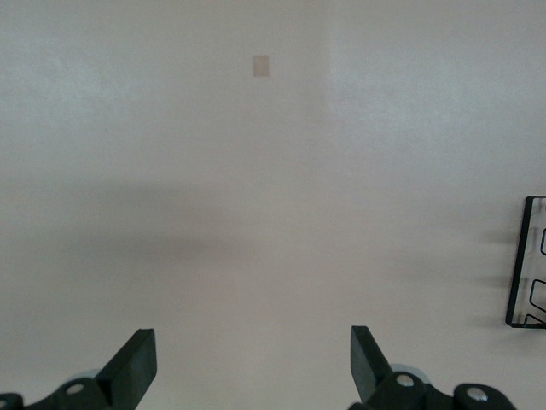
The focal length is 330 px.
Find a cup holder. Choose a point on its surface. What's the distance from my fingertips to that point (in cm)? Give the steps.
Where the fingertips would meet: pixel (254, 333), depth ≈ 16.4 cm
Cup holder: pixel (520, 260), depth ≈ 54.1 cm
Ahead = object depth − fingertip depth = 54.1 − 16.4 = 37.7 cm
Right of the fingertips ≈ 41.5 cm
Down from the fingertips ≈ 2.4 cm
Total distance = √(ahead² + right² + down²) = √(37.7² + 41.5² + 2.4²) = 56.1 cm
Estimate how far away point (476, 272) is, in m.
0.547
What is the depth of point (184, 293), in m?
0.550
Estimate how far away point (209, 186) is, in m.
0.514
